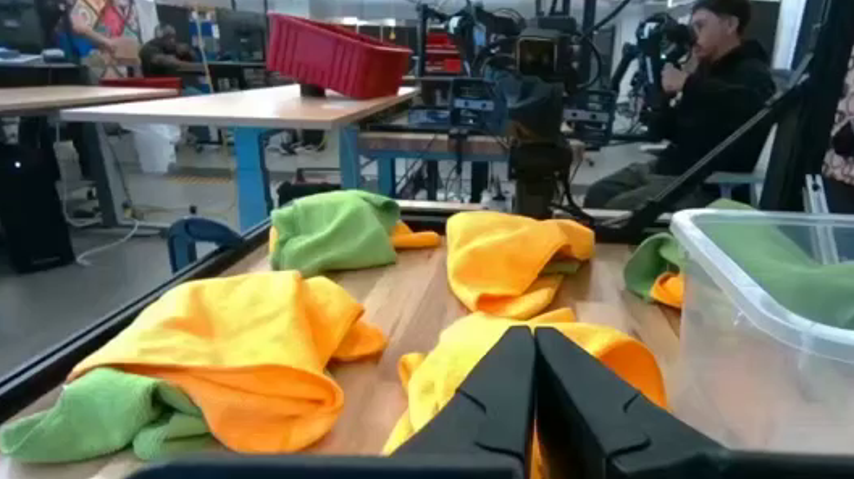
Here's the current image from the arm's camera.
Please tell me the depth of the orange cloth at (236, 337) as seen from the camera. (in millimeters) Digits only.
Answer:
401
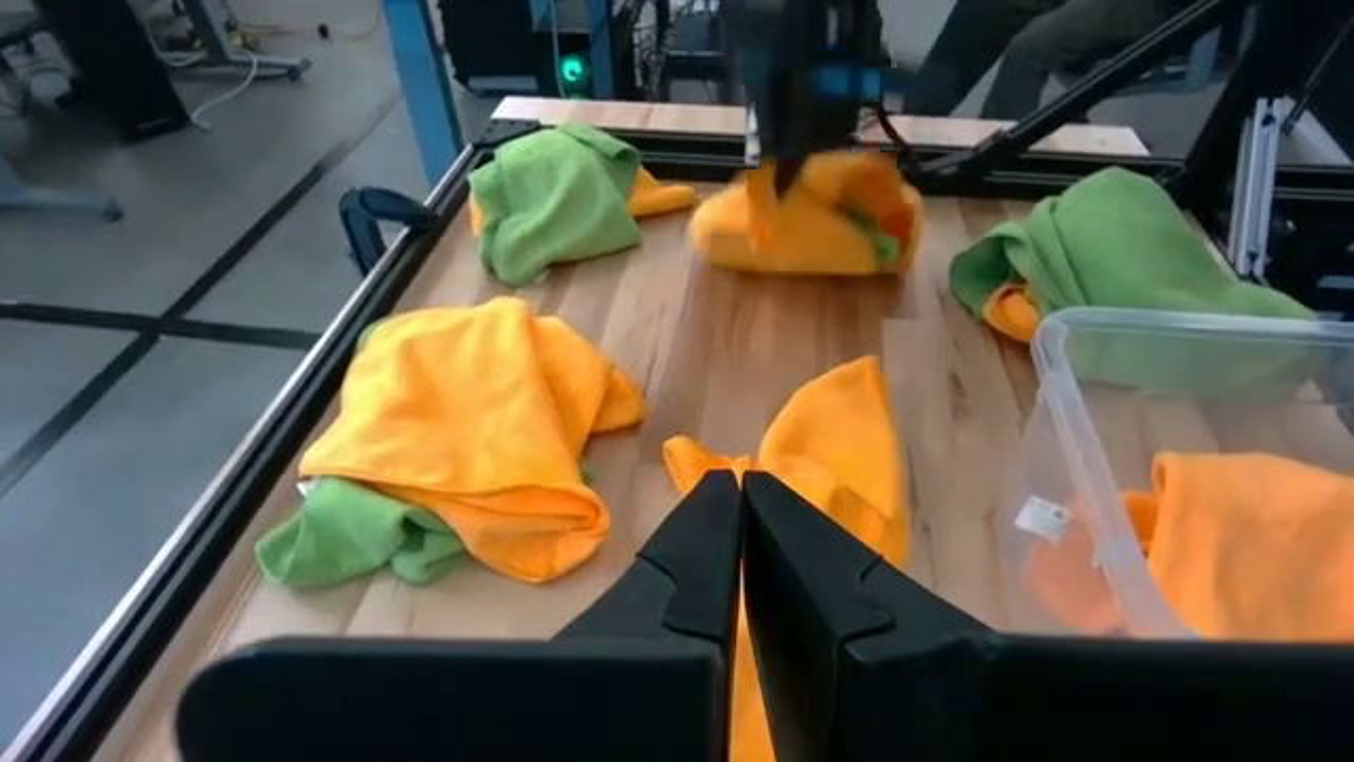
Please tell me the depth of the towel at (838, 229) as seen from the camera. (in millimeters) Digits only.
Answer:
561
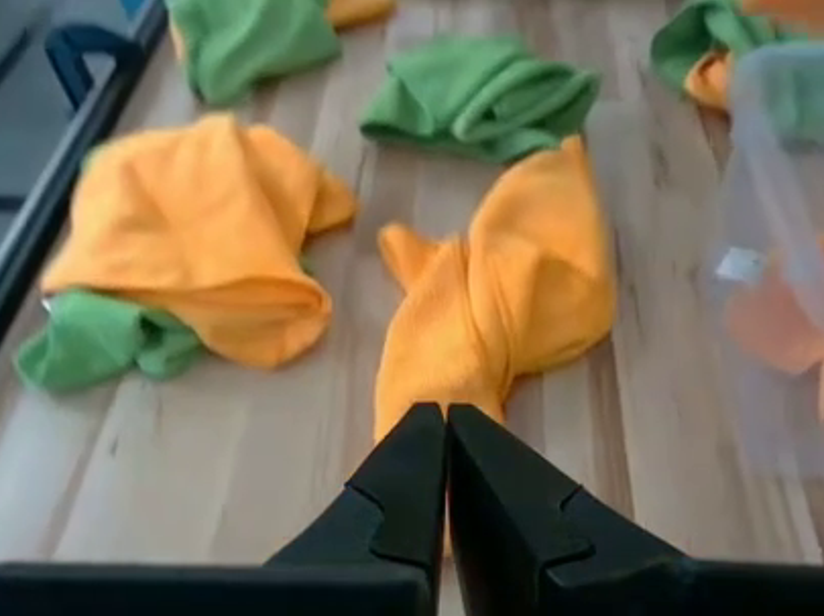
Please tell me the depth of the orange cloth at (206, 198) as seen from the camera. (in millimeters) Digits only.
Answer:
452
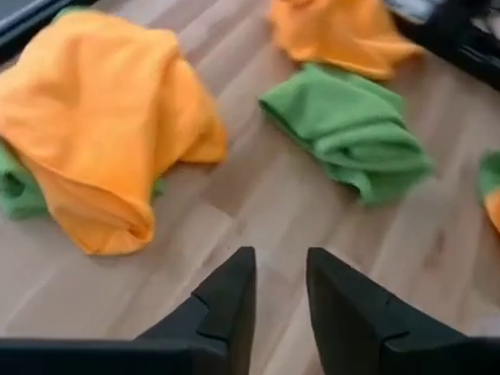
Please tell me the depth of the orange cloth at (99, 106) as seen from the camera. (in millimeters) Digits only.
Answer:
321
